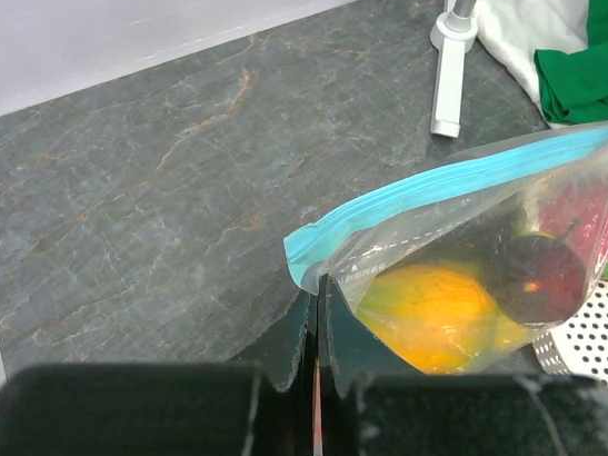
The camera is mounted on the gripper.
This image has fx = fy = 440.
From the viewpoint, pixel (432, 41) is farther than pixel (147, 357) by approximately 7.2 inches.
The distance from the camera to pixel (440, 106) is 20.1 inches.
The distance from pixel (304, 179) to pixel (522, 296) is 11.5 inches.
The distance from the camera to pixel (421, 149) is 20.0 inches.
Pixel (432, 41) and pixel (421, 149) are 7.1 inches apart.
